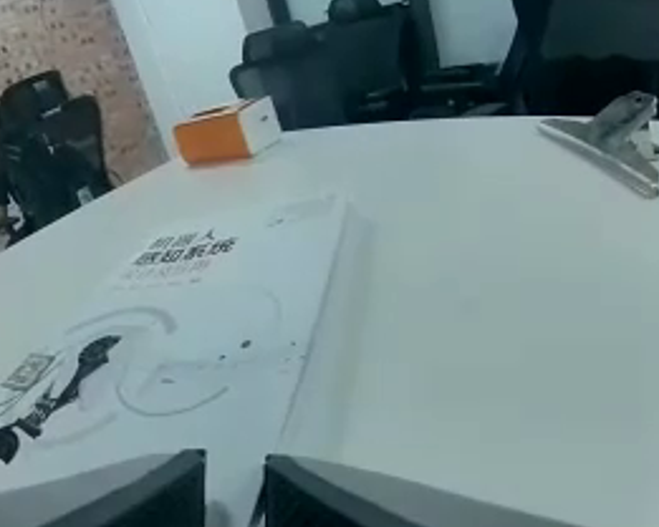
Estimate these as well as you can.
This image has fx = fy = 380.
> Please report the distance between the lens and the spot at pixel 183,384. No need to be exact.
~0.15 m.
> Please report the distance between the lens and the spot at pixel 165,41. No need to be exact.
~2.40 m.
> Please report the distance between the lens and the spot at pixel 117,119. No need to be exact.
~2.67 m.
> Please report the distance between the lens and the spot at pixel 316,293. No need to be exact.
~0.20 m.
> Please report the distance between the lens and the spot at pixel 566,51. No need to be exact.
~0.98 m.
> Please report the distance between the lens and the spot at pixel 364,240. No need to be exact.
~0.25 m.
